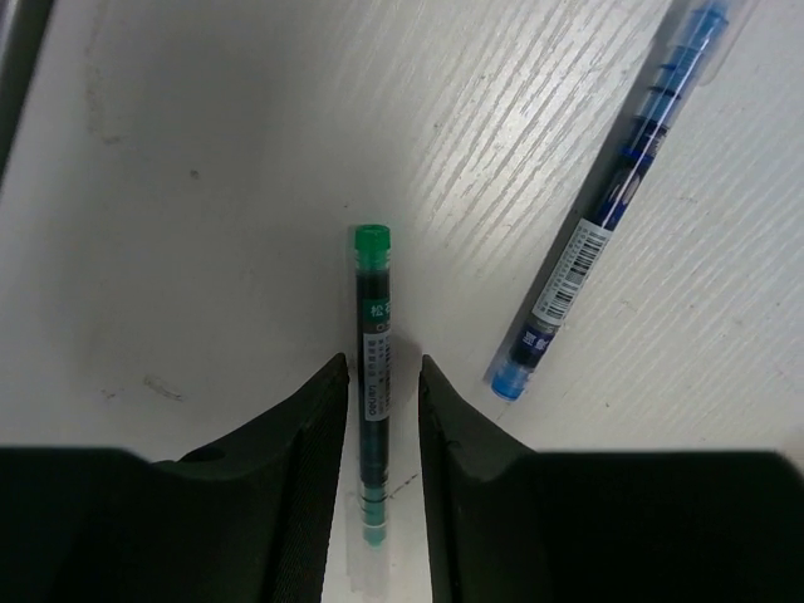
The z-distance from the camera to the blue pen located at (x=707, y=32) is 11.0 cm.
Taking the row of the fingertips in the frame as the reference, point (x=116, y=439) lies below it.
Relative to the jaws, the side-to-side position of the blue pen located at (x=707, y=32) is 7.5 cm to the right.
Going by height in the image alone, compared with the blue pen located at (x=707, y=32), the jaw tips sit lower.
